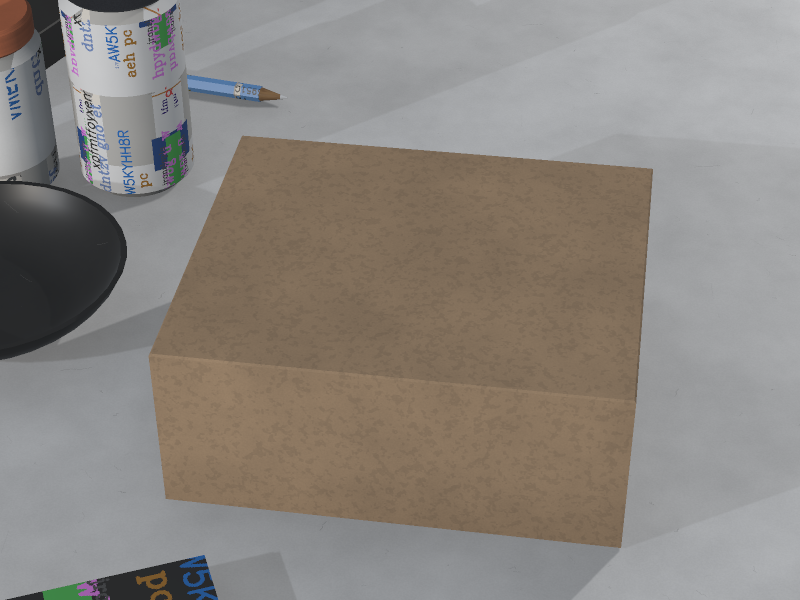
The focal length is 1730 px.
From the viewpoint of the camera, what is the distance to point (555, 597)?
0.71 m

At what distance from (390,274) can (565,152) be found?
10.13 inches

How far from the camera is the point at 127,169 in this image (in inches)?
36.32

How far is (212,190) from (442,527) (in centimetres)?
28.6

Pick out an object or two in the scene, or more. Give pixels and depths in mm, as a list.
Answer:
- box (410, 340): 711 mm

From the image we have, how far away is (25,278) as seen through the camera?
2.874 ft

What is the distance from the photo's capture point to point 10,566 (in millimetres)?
724

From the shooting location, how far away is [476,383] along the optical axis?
689mm

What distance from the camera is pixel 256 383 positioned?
0.70 meters

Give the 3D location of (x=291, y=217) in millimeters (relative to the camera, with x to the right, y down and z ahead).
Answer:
(-49, -37, 781)

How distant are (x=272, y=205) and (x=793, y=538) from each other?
0.895 feet

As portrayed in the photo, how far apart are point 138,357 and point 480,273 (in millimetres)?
186

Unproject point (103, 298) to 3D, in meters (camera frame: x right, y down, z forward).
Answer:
(-0.141, -0.001, 0.820)

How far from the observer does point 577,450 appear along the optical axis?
0.70 m

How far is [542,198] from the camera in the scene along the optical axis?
2.599ft

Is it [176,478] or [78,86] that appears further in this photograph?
[78,86]

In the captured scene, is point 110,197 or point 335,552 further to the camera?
point 110,197

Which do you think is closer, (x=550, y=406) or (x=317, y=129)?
(x=550, y=406)
